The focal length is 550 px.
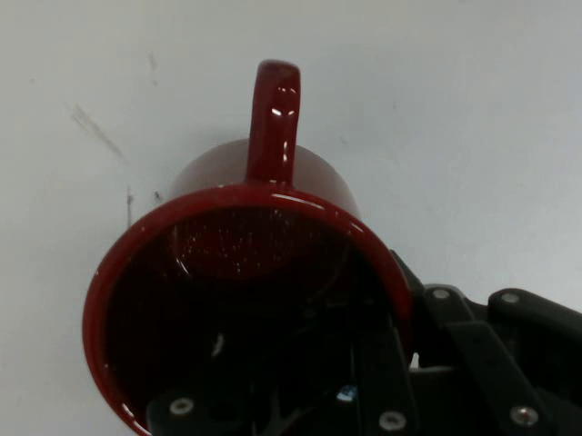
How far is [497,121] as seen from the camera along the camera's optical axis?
0.838ft

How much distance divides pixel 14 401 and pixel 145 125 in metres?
0.148

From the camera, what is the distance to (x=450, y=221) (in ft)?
0.831

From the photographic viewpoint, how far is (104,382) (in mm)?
156

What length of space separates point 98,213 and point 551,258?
0.211m

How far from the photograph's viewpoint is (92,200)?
0.269 m

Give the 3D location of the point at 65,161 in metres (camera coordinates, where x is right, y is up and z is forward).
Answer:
(-0.111, 0.027, 0.271)

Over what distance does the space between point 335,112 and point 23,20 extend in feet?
0.529

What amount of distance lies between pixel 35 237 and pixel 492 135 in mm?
223

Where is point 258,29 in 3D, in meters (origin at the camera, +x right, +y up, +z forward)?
(-0.016, 0.092, 0.270)

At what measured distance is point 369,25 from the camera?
10.54 inches

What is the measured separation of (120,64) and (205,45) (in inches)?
1.67

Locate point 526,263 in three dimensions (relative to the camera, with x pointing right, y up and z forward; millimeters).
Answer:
(105, -21, 247)

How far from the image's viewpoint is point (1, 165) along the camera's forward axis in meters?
0.272

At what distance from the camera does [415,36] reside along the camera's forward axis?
0.869 feet

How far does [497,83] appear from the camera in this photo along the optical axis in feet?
0.845

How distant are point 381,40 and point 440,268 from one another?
11.3 centimetres

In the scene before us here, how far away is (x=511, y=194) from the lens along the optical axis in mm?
251
